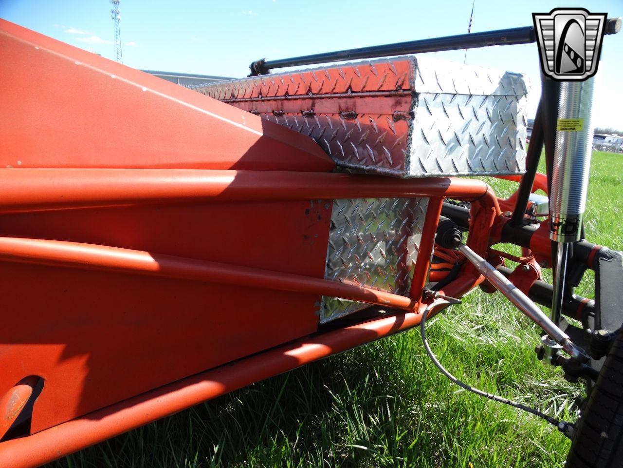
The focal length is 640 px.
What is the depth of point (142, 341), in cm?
91.7
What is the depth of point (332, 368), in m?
1.410
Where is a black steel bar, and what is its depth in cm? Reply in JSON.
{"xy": [404, 48], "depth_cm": 136.0}
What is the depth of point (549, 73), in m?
1.022
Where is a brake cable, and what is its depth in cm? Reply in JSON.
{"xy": [549, 419], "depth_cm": 101.0}
